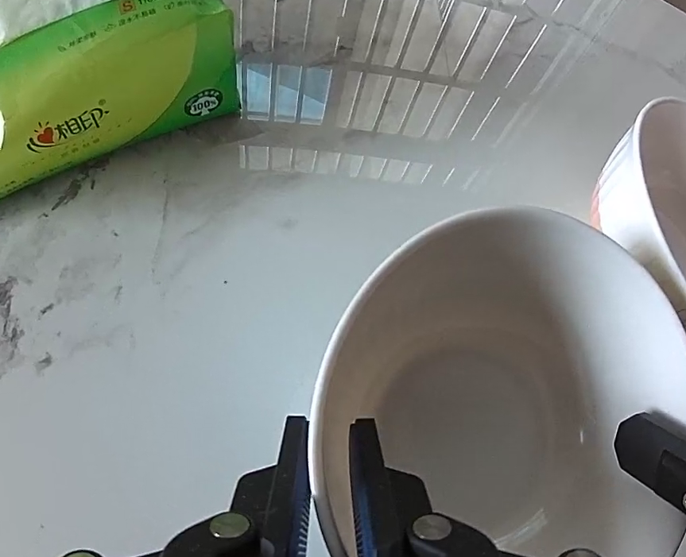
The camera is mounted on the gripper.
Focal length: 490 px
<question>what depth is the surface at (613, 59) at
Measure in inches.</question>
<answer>10.4</answer>
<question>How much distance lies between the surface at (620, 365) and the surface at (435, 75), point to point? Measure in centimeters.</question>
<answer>16.2</answer>
